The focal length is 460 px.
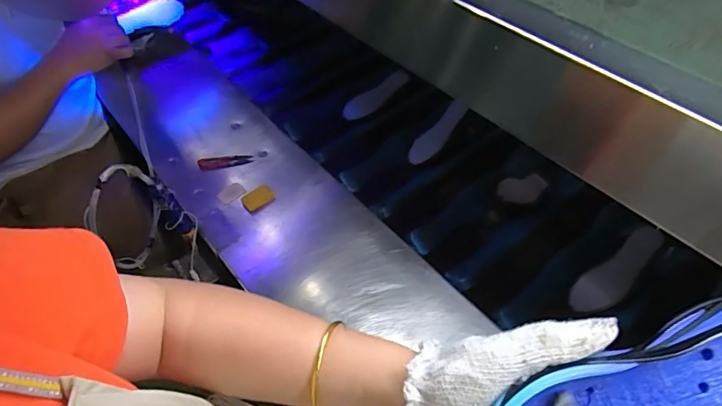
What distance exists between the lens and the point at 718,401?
9.58 inches

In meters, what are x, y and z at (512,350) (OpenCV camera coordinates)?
(0.084, 0.081, 0.256)

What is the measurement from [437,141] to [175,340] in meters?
0.703

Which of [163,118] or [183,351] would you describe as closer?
[183,351]

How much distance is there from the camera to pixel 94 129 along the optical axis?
1.027m

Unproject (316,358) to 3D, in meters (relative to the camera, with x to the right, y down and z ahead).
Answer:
(-0.030, 0.104, 0.308)

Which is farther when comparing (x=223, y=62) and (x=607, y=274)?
(x=223, y=62)

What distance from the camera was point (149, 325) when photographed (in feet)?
1.012

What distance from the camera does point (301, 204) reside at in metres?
0.817

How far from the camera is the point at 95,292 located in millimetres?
258

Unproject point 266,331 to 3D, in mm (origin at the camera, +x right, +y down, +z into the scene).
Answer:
(-65, 89, 320)

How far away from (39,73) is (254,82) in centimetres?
46.9

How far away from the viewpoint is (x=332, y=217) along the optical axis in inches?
31.12

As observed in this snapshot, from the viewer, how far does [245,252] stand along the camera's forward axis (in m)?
0.753

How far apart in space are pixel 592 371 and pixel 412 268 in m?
0.474

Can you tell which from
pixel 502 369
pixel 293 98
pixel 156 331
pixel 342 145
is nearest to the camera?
pixel 502 369

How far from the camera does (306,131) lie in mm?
1003

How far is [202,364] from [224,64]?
992 mm

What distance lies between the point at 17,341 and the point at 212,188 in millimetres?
659

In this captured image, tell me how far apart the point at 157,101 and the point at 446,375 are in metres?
0.973

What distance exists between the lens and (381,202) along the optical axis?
0.877 metres

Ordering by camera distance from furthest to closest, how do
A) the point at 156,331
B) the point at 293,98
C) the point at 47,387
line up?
the point at 293,98 → the point at 156,331 → the point at 47,387

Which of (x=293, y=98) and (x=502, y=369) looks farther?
(x=293, y=98)
